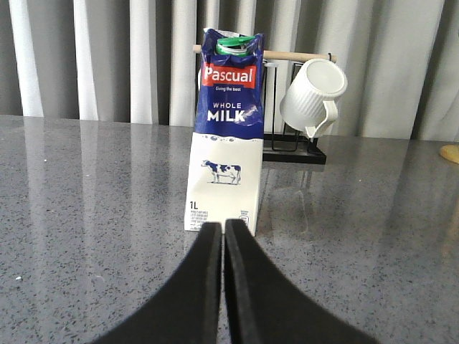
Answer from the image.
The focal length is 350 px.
> Exceeds 1 inch in width: the cup?
Yes.
